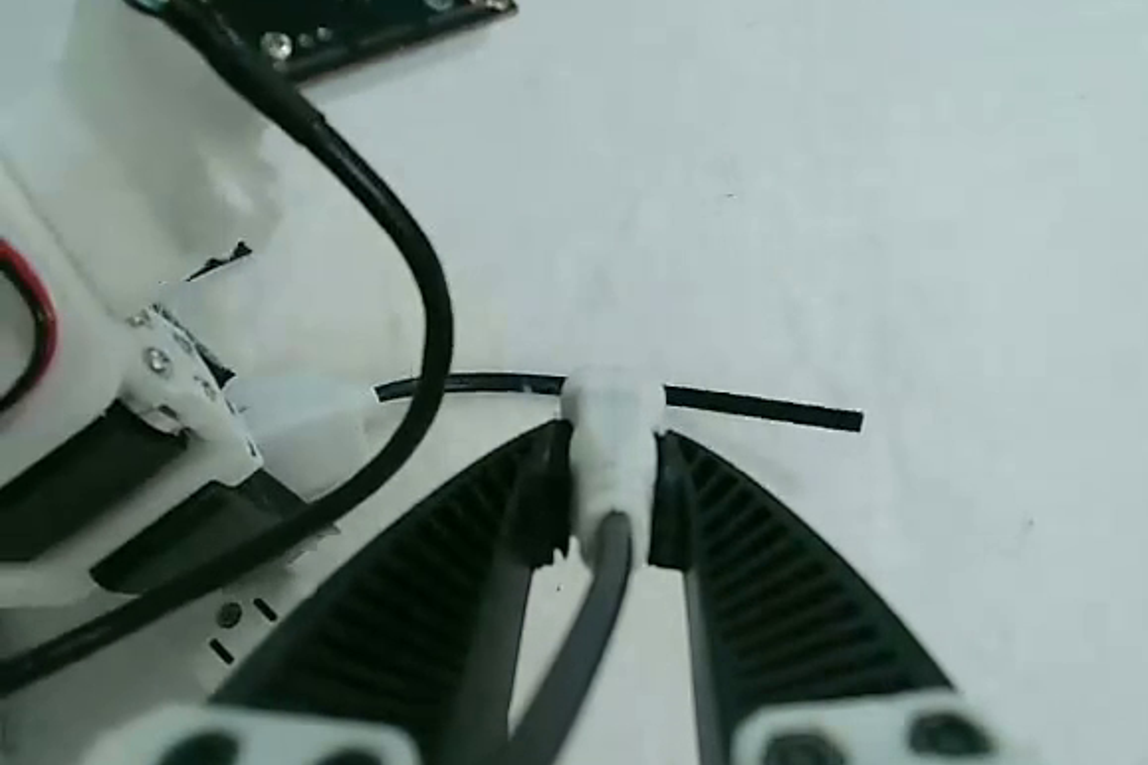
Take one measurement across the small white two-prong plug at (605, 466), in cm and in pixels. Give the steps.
True size ≈ 1.2 cm
Endpoints: (572, 466), (655, 466)
Size in the image = 655 − 572 = 83 px
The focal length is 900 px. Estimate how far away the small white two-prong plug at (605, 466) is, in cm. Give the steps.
Distance from the camera = focal length × true size / size in the image = 900 × 1.2 / 83 = 13.0 cm
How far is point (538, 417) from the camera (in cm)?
24.3
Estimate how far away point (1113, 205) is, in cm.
27.6
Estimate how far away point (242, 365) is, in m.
0.245
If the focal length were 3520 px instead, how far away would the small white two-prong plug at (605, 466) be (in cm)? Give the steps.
Distance from the camera = focal length × true size / size in the image = 3520 × 1.2 / 83 = 50.9 cm
